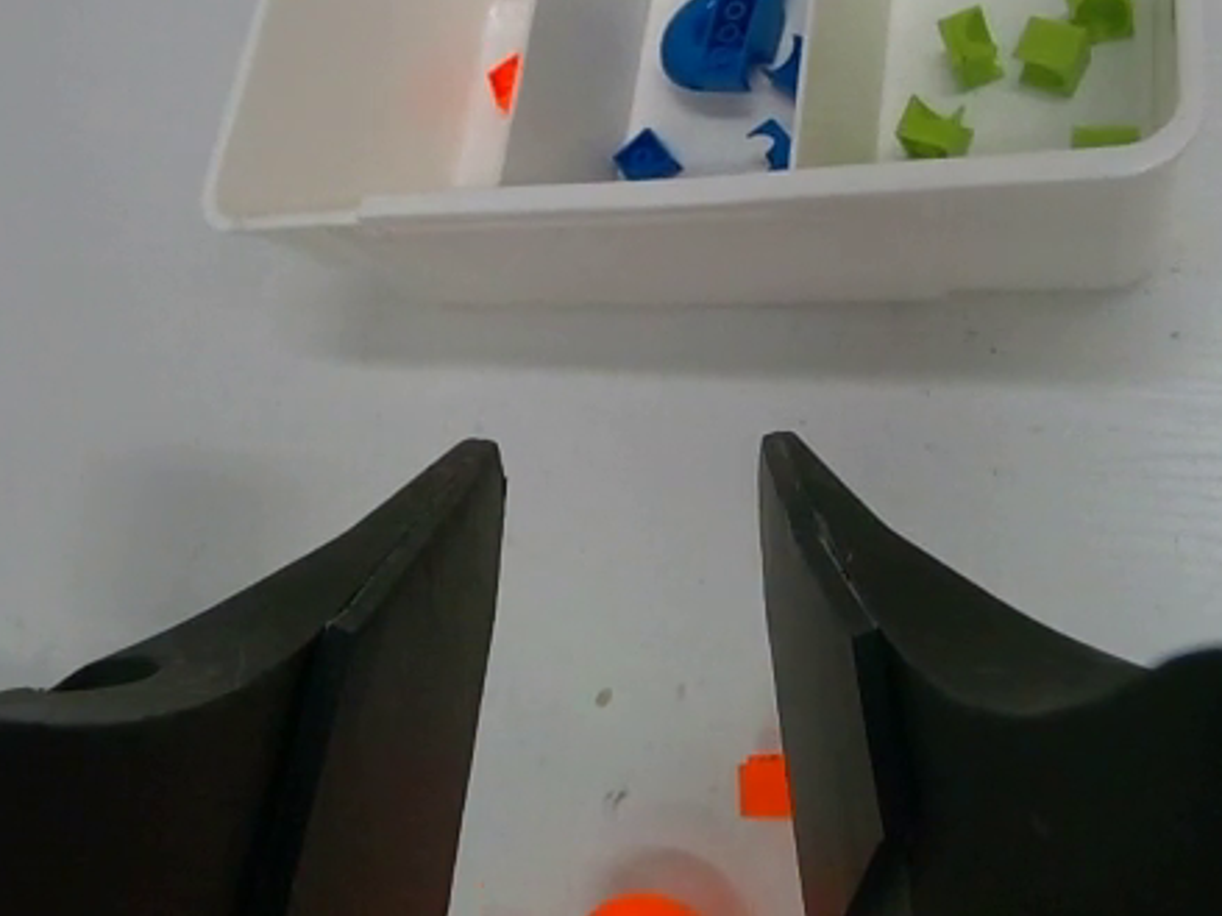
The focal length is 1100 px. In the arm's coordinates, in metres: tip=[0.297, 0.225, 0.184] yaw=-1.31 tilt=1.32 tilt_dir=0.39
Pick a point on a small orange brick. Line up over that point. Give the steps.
Small orange brick: pixel (764, 794)
Where the gripper would land: (935, 617)
Offset right in the image ≈ -0.044 m
Offset up in the image ≈ -0.042 m
Image right, in the arm's axes = (cos(yaw), sin(yaw)) = (cos(-1.31), sin(-1.31)) = (0.258, -0.966)
Image up, in the arm's axes = (-sin(yaw), cos(yaw)) = (0.966, 0.258)
Move = offset right · image right + offset up · image up = -0.044 · (0.258, -0.966) + (-0.042) · (0.966, 0.258) = (-0.052, 0.032) m
Target = tip + move = (0.297, 0.225) + (-0.052, 0.032) = (0.245, 0.257) m
Length of the move = √((-0.052)² + 0.032²) = 0.061 m
Already lined up (within 0.02 m)? 0.061 ≥ 0.02, so no
